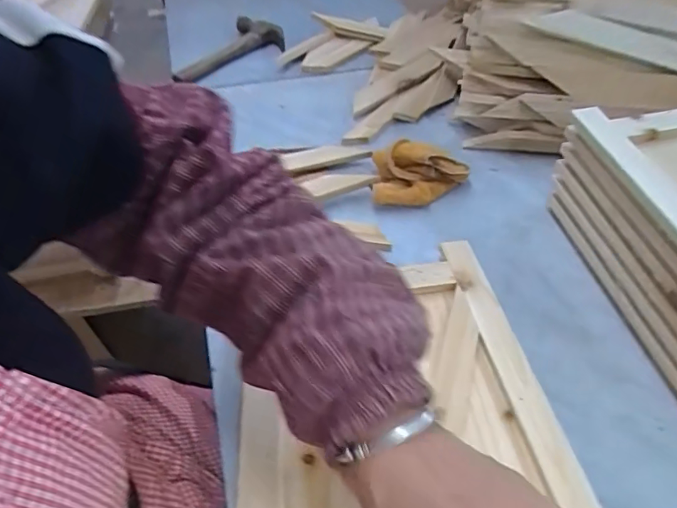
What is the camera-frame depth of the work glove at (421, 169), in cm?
55.0
